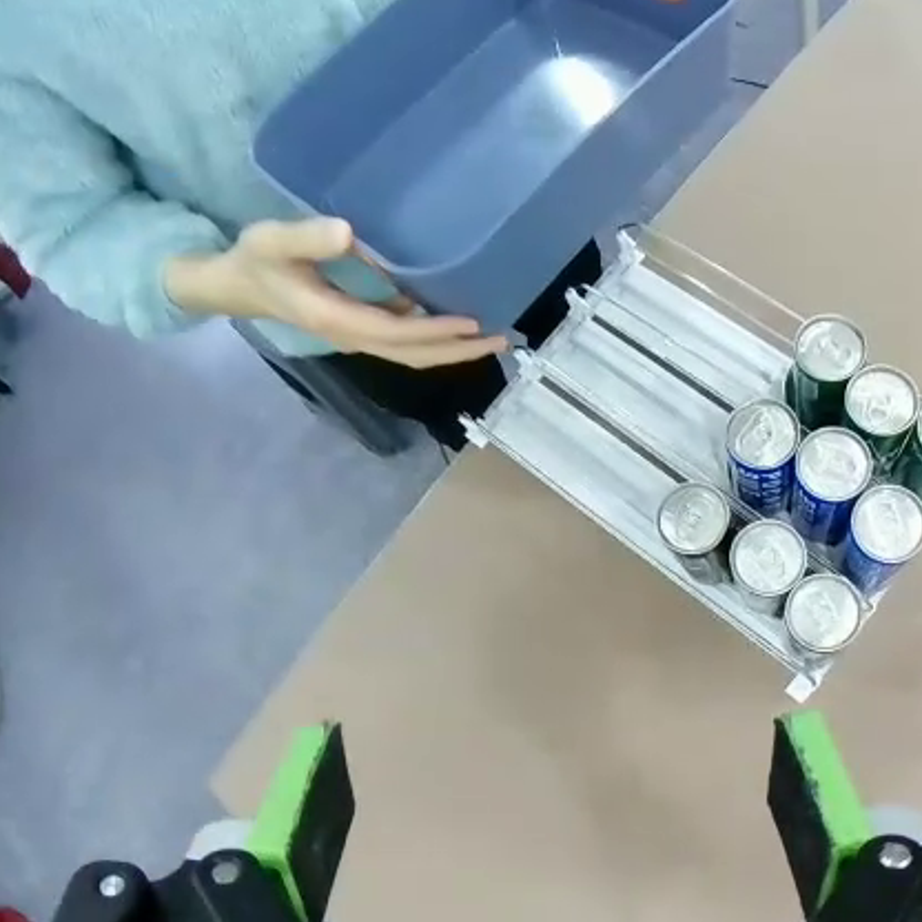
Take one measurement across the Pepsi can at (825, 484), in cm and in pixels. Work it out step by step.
Physical size ≈ 4.3 cm
Edges: (796, 476), (858, 493)
Apparent size = √((858 - 796)² + (493 - 476)²) = 64 px
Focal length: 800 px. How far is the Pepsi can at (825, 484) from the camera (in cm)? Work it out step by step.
Distance = focal length · physical size / apparent size = 800 · 4.3 / 64 = 53.8 cm
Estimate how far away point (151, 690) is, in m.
1.769
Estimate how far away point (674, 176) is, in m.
1.868
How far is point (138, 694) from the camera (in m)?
1.775
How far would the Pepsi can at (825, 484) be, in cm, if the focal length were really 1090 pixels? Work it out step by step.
Distance = focal length · physical size / apparent size = 1090 · 4.3 / 64 = 73.2 cm
